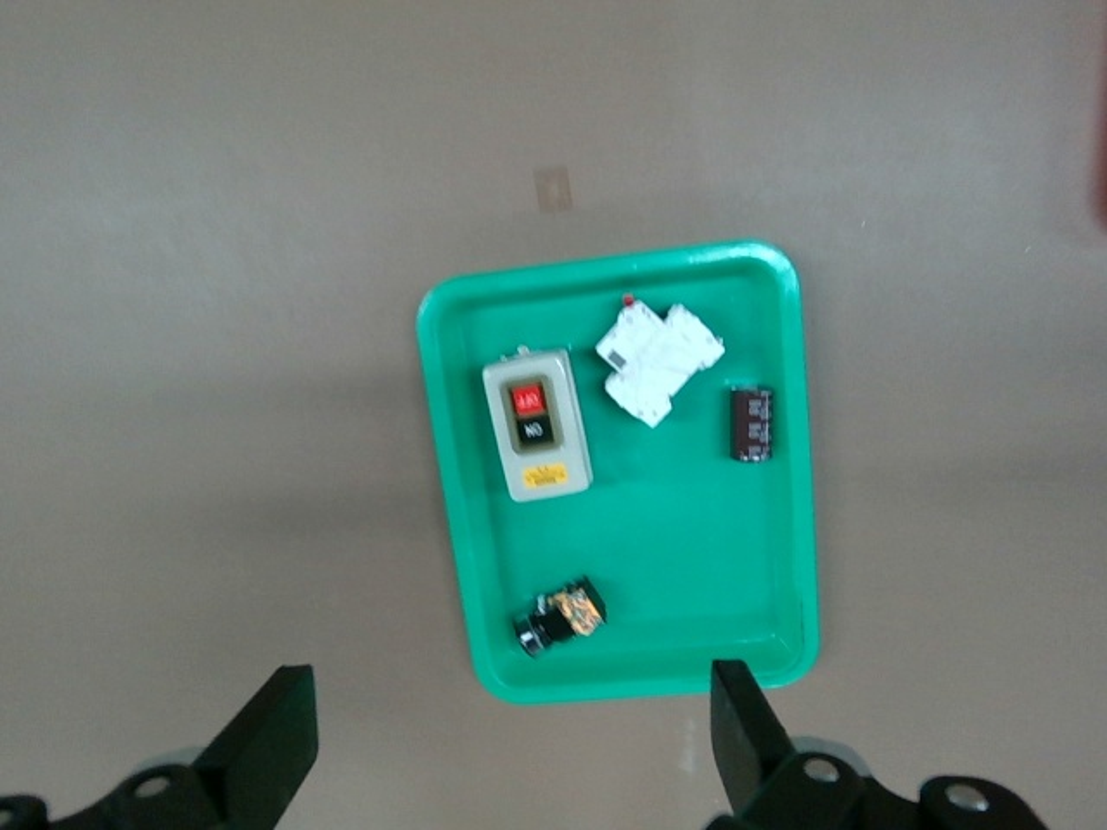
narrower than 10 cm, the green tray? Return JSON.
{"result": false}

